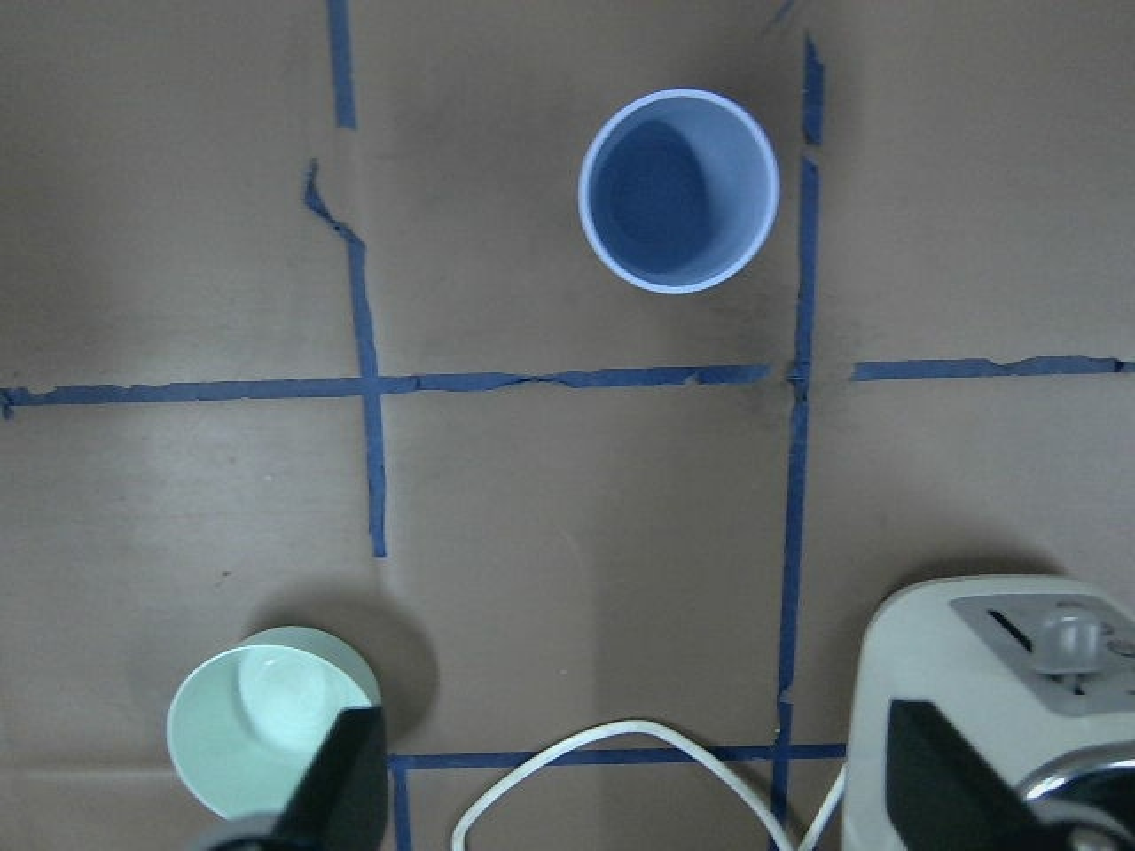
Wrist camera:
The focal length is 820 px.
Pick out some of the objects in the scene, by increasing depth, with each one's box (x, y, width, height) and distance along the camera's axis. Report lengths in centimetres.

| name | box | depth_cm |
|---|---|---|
| light blue cup | [578, 89, 201, 205] | 42.0 |
| light blue cup | [167, 626, 214, 193] | 49.7 |

